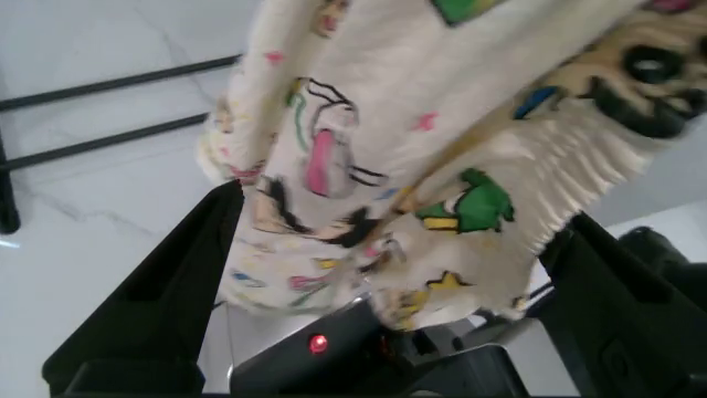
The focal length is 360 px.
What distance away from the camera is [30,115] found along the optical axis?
2.485ft

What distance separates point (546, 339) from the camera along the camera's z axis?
1.137 ft

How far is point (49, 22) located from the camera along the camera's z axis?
835mm

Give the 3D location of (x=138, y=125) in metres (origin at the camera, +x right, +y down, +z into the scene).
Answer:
(-0.487, -0.174, 0.807)

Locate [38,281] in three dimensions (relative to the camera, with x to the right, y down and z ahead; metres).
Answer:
(-0.595, 0.151, 0.668)

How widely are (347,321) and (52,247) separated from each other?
60.5cm

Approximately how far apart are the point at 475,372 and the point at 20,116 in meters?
0.987

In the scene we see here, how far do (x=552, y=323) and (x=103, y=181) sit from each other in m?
0.847

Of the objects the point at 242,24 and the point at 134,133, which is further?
the point at 242,24

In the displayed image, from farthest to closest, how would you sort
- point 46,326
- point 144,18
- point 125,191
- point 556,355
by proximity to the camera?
point 144,18 → point 125,191 → point 46,326 → point 556,355

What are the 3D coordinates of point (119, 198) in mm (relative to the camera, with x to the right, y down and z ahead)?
(-492, -7, 749)

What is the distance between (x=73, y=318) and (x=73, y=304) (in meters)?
0.027

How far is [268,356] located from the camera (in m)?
0.509

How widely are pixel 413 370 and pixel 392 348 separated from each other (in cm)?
23.0

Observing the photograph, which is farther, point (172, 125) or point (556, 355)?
point (172, 125)

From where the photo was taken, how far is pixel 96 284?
0.689 meters

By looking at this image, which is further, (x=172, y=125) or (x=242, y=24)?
(x=242, y=24)

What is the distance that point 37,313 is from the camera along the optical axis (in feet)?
2.141

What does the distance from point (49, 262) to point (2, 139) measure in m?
0.286

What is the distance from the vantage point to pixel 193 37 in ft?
2.997

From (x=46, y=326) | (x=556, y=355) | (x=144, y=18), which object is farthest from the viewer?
(x=144, y=18)

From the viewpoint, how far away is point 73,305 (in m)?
0.670

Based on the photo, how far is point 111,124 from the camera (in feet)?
2.603
